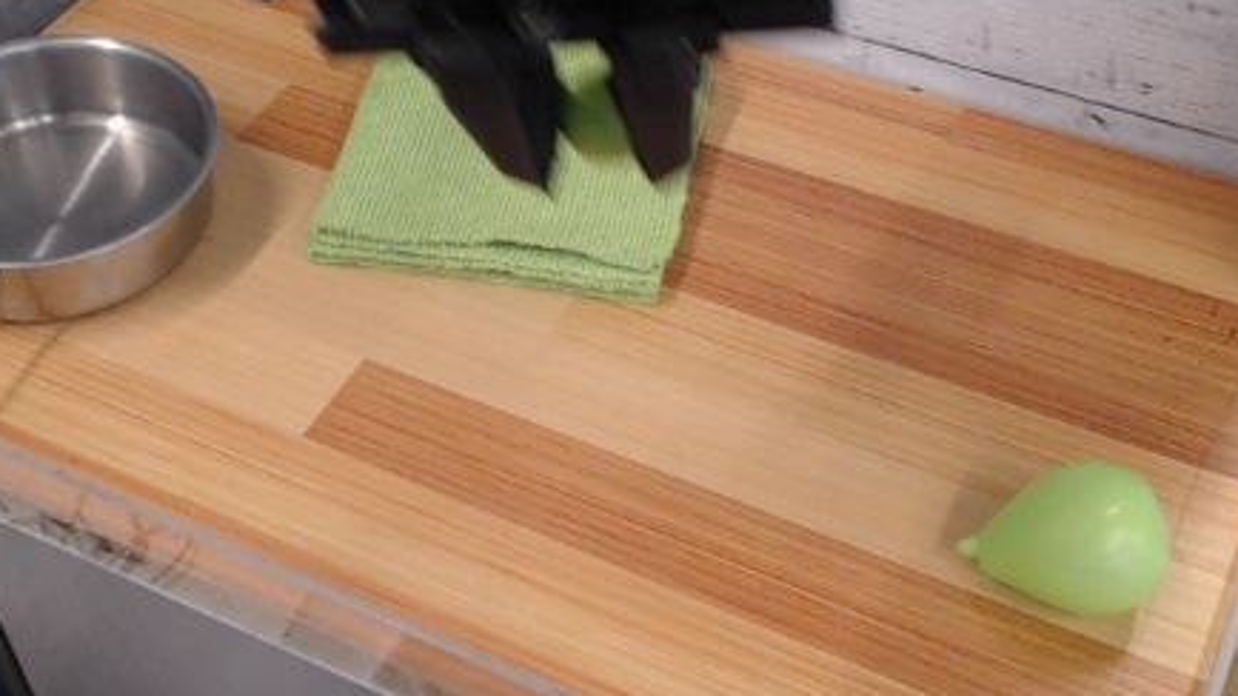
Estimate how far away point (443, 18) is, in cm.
32.6
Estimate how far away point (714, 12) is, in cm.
31.9
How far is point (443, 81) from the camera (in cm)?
33.0
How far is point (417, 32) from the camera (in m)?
0.326
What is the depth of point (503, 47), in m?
0.332
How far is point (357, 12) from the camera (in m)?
0.336
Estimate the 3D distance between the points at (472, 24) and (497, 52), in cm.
0.7
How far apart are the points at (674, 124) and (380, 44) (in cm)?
5.9
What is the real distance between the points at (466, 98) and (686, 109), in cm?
4.2
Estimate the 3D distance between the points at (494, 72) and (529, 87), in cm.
2.4
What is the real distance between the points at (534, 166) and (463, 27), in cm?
4.2
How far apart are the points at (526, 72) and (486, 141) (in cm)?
1.6
